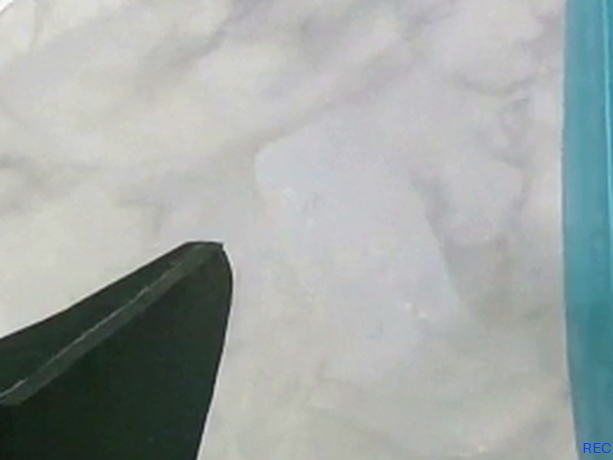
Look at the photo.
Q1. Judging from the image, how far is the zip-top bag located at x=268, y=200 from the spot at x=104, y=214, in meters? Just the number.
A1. 0.057

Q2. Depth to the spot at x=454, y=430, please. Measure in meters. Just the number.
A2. 0.370

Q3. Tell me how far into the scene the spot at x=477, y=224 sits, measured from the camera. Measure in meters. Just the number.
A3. 0.352

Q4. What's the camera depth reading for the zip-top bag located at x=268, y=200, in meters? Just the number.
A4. 0.347

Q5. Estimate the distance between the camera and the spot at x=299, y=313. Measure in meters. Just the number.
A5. 0.357

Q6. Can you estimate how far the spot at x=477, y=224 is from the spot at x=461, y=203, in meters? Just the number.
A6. 0.011

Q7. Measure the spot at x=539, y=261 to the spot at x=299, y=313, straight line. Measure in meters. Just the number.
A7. 0.095

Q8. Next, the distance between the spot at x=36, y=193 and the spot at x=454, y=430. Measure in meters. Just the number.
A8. 0.180

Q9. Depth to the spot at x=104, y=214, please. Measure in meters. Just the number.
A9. 0.346

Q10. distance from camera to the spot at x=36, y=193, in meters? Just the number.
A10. 0.344

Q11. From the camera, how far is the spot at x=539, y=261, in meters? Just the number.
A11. 0.356

